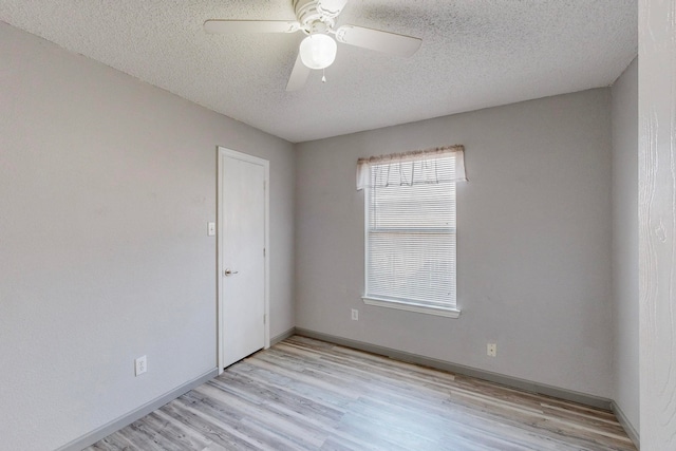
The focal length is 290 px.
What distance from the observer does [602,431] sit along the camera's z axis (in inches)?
76.4

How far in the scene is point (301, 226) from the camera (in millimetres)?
3645

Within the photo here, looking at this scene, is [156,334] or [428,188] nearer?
[156,334]

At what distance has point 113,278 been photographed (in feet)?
6.43

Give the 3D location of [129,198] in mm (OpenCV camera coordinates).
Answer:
(-1491, -196, 2053)

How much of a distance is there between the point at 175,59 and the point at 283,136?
5.26 feet

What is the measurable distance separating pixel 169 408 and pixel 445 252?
267 cm

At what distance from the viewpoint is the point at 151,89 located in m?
2.19

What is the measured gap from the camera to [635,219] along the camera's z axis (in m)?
1.82

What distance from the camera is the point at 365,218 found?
320cm

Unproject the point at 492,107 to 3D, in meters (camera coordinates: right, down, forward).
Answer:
(1.37, -1.05, 2.55)

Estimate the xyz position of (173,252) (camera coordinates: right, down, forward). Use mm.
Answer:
(-1332, 223, 2328)

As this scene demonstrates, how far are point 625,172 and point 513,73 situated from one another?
1006 millimetres

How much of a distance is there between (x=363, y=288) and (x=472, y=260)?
3.83ft

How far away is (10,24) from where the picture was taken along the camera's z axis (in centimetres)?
154

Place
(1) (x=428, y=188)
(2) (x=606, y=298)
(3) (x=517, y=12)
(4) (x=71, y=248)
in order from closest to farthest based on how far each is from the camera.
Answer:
(3) (x=517, y=12) → (4) (x=71, y=248) → (2) (x=606, y=298) → (1) (x=428, y=188)

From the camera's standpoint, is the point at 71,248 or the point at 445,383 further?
the point at 445,383

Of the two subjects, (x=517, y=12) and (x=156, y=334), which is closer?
(x=517, y=12)

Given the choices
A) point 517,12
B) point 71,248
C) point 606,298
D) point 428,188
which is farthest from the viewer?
point 428,188

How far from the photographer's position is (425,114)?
108 inches

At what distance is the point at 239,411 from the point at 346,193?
2.27 meters

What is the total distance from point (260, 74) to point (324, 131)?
1.27 metres

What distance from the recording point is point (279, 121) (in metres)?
2.94
